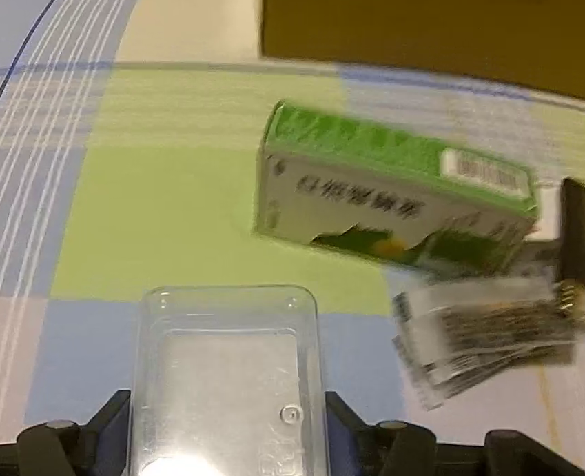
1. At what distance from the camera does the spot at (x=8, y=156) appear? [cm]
Approximately 25.2 centimeters
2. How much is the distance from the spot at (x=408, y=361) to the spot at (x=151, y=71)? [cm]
Approximately 23.0 centimeters
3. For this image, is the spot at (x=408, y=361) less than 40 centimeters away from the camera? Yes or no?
Yes
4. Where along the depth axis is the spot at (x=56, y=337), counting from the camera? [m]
Approximately 0.194 meters
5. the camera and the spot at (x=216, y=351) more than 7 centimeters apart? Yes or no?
Yes
